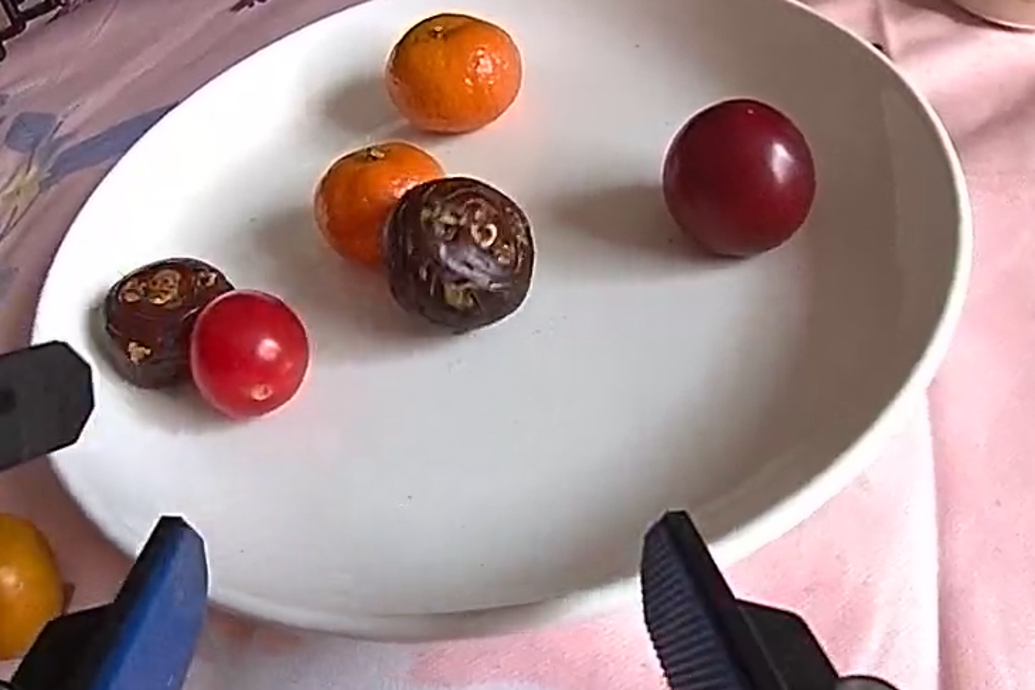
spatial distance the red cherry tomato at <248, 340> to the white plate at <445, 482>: 6cm
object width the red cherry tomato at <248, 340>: 3cm
